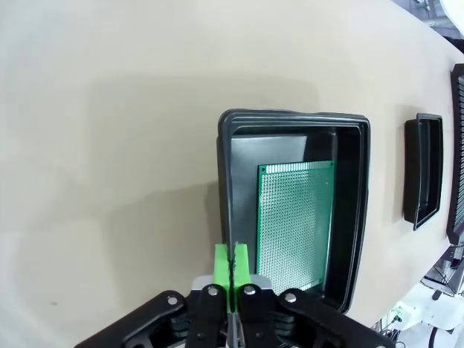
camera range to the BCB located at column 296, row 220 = 19.3 centimetres
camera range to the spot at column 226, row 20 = 21.1 centimetres
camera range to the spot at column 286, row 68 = 24.5 centimetres
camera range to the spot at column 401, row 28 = 35.0 centimetres
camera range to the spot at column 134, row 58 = 18.1 centimetres
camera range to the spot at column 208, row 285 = 11.1 centimetres
